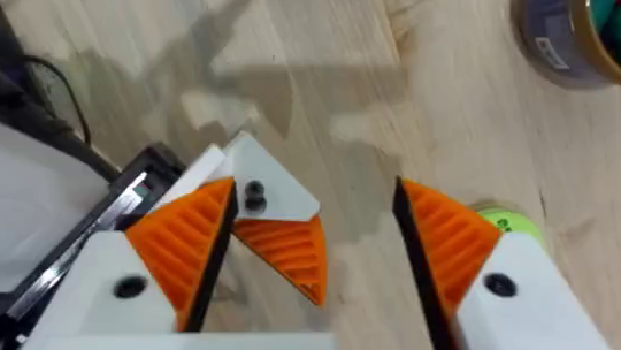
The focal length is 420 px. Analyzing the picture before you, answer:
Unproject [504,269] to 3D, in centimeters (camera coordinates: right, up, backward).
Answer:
(5.8, -2.8, -12.6)

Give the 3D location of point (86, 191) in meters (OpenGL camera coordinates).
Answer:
(-0.093, -0.007, -0.173)

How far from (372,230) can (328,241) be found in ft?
0.135

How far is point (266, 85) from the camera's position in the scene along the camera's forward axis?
1.153ft

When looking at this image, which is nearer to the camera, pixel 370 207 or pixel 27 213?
pixel 27 213

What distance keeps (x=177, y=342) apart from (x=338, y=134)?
0.282 metres

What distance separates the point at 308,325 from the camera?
0.404 metres

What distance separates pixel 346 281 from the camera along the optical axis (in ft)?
1.296

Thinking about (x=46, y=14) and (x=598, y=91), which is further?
(x=598, y=91)

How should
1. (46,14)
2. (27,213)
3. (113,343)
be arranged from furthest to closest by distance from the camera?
1. (46,14)
2. (27,213)
3. (113,343)

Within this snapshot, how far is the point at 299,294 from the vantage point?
0.395 meters

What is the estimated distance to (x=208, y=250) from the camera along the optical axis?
0.142 meters

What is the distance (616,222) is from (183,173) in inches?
16.21

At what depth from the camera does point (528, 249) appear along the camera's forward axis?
134 millimetres

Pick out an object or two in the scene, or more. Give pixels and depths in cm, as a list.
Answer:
- holder (121, 207): 17.3 cm
- bucket (565, 30): 29.0 cm

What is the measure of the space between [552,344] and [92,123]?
0.353 m

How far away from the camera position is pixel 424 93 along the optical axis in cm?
36.3

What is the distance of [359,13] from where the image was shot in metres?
0.345
